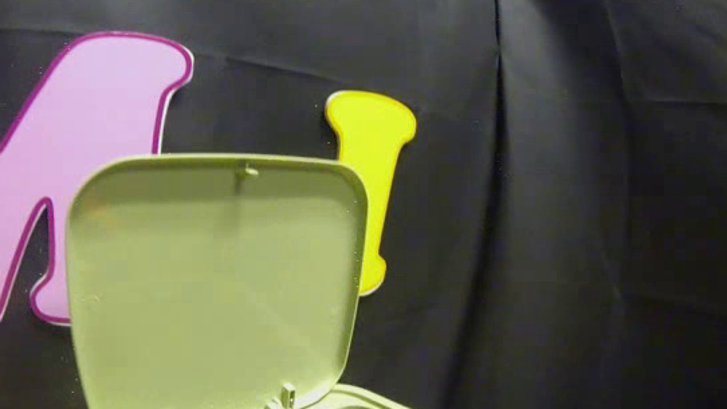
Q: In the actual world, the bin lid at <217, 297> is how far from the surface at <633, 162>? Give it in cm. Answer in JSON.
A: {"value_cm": 71.5}
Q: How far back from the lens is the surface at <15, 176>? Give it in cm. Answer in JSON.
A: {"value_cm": 26.3}
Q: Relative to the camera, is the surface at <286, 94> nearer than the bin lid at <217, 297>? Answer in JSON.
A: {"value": false}
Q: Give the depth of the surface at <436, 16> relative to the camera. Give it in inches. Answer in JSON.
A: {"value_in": 25.4}
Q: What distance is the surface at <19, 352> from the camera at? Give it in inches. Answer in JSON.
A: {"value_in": 10.5}
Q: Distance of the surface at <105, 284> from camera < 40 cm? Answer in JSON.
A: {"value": true}
